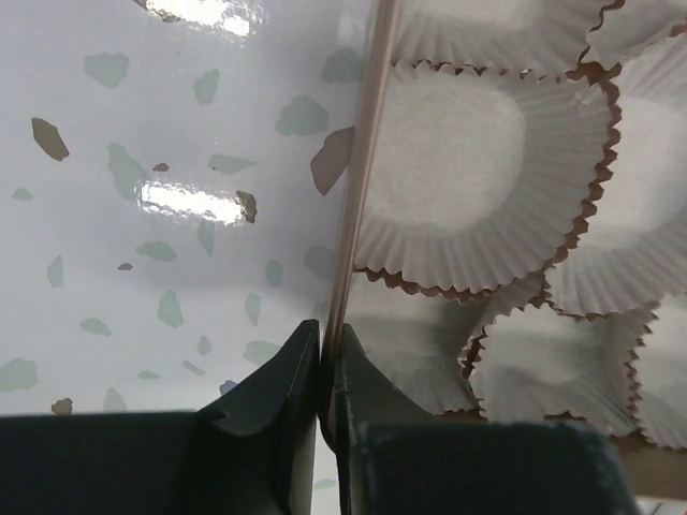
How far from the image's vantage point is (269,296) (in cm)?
16.8

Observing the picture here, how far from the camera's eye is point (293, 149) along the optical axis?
144 millimetres

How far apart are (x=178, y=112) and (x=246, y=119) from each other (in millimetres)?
22

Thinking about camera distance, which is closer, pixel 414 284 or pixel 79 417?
pixel 79 417

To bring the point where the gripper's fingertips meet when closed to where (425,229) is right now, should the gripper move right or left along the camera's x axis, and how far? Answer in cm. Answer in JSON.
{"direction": "right", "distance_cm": 3.5}

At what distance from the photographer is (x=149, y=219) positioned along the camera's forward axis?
149mm

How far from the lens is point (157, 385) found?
0.18 m

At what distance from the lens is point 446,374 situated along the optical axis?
16.4 cm

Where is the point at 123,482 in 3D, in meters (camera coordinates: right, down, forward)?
(-0.017, 0.016, 0.030)

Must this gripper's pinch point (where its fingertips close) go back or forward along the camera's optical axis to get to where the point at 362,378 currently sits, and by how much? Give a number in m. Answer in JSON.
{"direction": "back", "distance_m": 0.056}

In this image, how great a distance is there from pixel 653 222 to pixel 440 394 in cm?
9.9

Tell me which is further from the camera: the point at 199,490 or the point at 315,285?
the point at 315,285

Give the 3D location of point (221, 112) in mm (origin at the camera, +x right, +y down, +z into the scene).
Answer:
(-42, -49, 136)

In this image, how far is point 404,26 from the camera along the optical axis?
0.12 metres

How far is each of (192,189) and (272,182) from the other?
0.091 feet

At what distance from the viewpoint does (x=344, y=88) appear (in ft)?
0.45

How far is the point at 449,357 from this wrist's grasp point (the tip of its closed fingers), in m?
0.06

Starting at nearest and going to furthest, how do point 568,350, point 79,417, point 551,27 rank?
point 79,417, point 551,27, point 568,350

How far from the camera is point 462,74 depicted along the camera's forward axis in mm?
131

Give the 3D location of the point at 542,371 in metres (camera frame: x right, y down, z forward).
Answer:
(0.078, 0.045, 0.169)

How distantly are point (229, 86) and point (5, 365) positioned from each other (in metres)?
0.15

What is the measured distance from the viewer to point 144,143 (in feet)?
0.45

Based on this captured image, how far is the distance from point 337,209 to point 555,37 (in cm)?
8.8

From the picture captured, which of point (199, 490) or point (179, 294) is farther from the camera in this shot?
point (179, 294)

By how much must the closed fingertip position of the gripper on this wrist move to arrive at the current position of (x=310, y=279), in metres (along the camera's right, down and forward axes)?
(-0.008, -0.017, 0.018)

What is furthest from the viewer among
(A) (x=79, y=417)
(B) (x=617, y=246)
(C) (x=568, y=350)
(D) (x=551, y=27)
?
(C) (x=568, y=350)

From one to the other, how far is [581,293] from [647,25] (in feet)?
0.28
